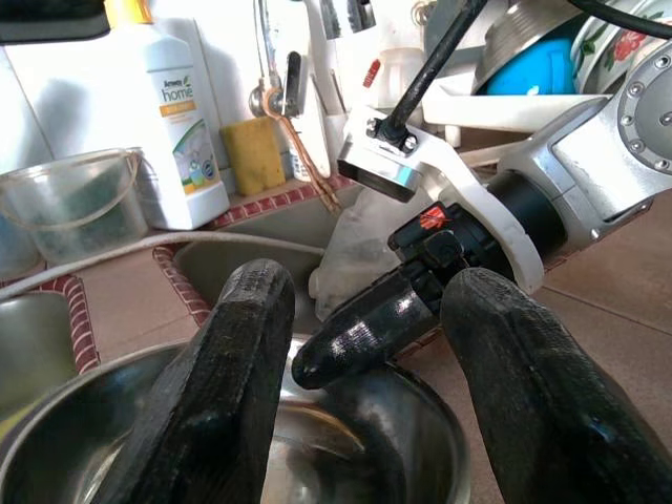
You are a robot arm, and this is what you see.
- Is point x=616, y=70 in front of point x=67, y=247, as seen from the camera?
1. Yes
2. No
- 2
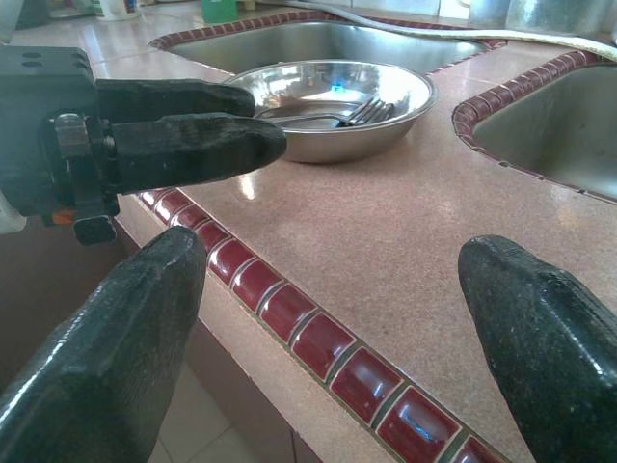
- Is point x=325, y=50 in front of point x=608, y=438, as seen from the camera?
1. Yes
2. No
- 2
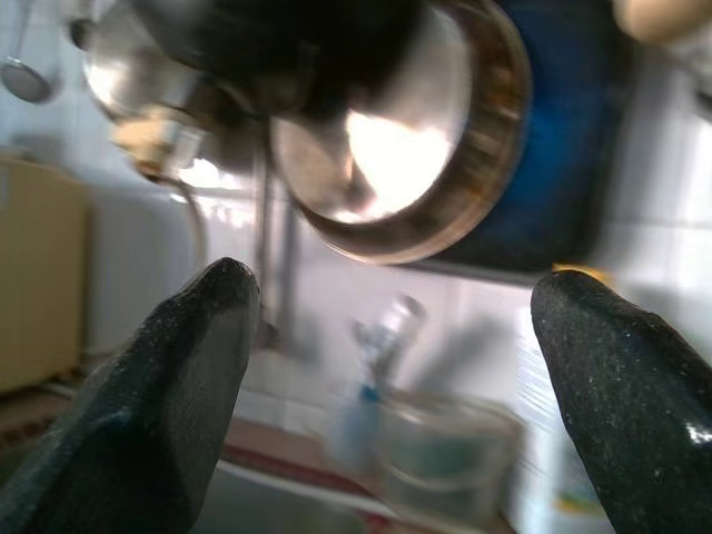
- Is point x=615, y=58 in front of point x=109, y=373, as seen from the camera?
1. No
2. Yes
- 1
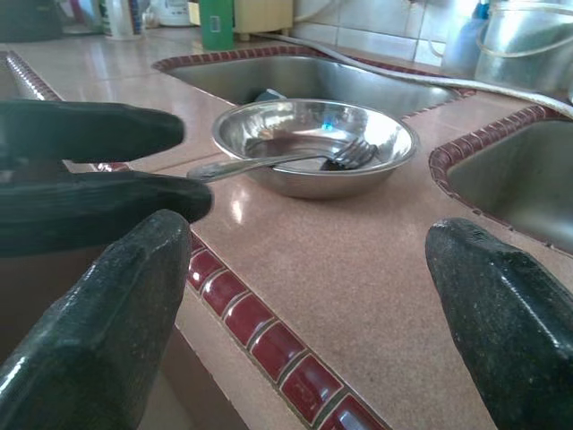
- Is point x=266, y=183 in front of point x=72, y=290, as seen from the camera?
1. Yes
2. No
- 2
